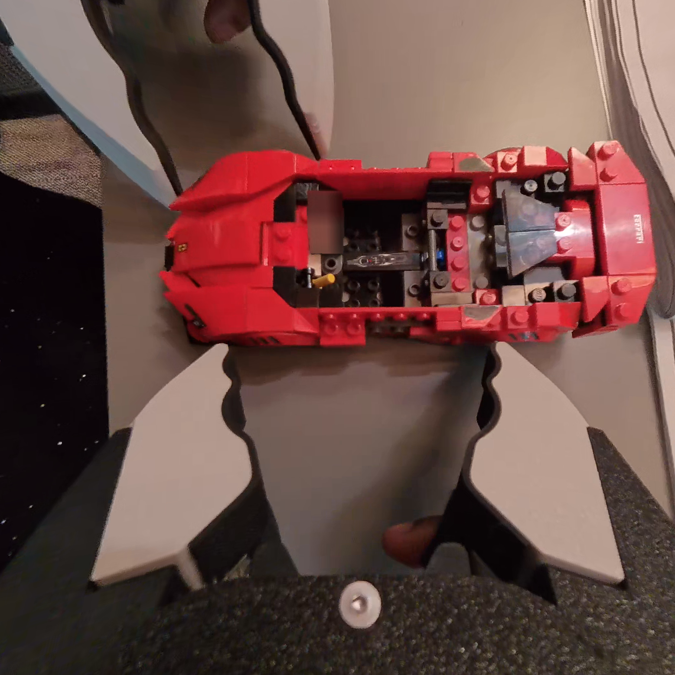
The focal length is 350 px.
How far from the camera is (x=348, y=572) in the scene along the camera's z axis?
12.6cm

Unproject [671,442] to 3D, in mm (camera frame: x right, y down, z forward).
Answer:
(133, 42, 124)

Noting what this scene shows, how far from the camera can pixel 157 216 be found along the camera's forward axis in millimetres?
158

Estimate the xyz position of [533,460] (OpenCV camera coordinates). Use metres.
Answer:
(0.044, 0.028, 0.072)

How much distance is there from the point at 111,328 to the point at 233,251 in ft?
0.22

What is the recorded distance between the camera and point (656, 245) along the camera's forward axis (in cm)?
13.2

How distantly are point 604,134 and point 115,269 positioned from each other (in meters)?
0.22

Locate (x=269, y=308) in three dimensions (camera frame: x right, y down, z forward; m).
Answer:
(-0.022, -0.009, 0.119)

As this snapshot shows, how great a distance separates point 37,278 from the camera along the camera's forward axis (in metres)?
0.16

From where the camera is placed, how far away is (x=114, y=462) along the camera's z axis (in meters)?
0.08

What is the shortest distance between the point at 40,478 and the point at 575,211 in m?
0.22

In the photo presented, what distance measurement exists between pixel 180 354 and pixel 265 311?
0.05 meters

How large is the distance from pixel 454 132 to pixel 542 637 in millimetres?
176

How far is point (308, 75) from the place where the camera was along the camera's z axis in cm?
12.8

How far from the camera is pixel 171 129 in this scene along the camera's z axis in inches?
6.53

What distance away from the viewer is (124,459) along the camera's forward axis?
7.9cm

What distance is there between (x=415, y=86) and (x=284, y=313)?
124 millimetres

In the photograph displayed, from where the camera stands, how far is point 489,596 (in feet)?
0.15
